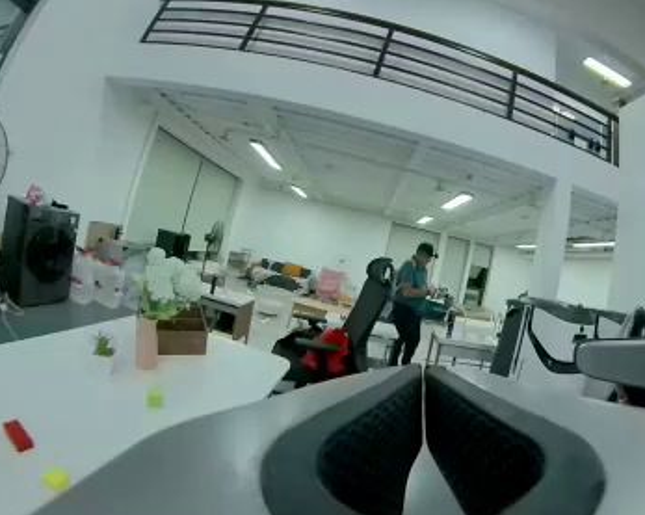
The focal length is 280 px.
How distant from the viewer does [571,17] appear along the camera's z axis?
6.256 ft

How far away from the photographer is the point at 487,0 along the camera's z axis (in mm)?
2395

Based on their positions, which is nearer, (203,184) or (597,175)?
(597,175)

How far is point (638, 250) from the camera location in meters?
1.67

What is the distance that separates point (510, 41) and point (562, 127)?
135.9 centimetres

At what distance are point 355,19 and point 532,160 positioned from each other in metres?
2.53

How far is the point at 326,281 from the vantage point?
6999 mm

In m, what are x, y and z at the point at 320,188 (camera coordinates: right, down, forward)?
(-0.078, -1.532, 6.308)

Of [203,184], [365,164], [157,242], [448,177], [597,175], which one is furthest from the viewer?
[203,184]

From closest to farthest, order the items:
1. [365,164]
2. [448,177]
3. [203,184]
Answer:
[448,177] → [365,164] → [203,184]

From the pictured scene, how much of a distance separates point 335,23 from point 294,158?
8.385ft

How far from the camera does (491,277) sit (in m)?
5.40

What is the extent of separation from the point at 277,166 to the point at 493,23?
4128 mm

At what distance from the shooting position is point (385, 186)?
4.94 m

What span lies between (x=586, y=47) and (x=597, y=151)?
5.588 feet

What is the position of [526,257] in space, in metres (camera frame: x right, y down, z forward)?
(4.573, 0.080, 5.226)

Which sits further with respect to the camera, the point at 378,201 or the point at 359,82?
the point at 378,201

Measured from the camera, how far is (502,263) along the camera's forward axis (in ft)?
17.52

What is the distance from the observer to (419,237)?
21.474ft

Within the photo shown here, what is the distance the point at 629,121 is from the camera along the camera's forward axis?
1775 mm

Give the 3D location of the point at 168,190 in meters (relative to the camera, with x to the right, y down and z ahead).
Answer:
(-2.811, -1.123, 5.018)

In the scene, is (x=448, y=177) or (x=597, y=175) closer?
(x=597, y=175)

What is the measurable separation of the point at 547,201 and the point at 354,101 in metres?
2.31
